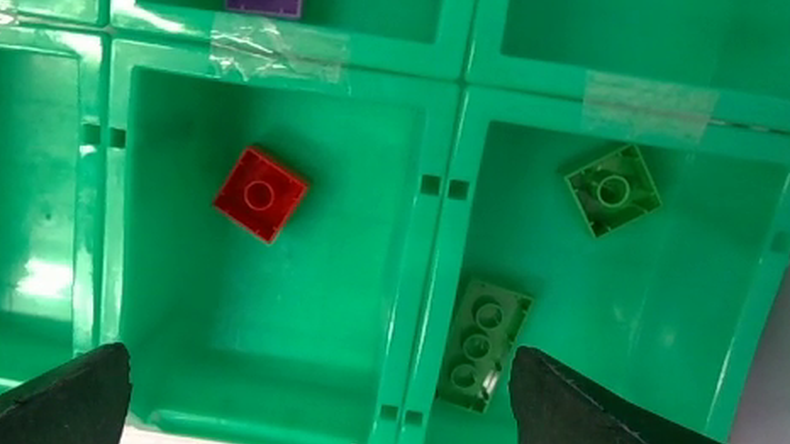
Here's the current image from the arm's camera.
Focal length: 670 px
Grasp planning: width of the red lego at [260, 194]?
Answer: 3.2 cm
dist the red lego at [260, 194] to the green tray at [107, 163]?
Answer: 7.5 cm
checking depth order, the green tray at [107, 163] or the red lego at [260, 194] nearer the camera?
Answer: The green tray
